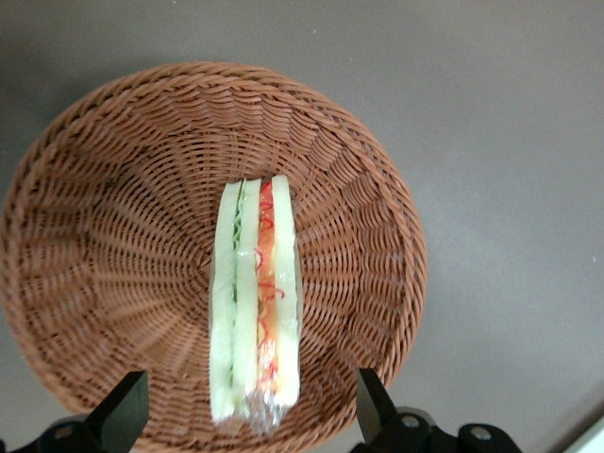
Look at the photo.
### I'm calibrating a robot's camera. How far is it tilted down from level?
78 degrees

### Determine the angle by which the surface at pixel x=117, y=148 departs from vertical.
28 degrees

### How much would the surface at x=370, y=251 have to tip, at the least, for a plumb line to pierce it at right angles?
63 degrees

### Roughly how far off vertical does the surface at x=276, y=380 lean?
64 degrees

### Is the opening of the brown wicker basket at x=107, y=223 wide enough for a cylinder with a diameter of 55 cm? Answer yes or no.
no

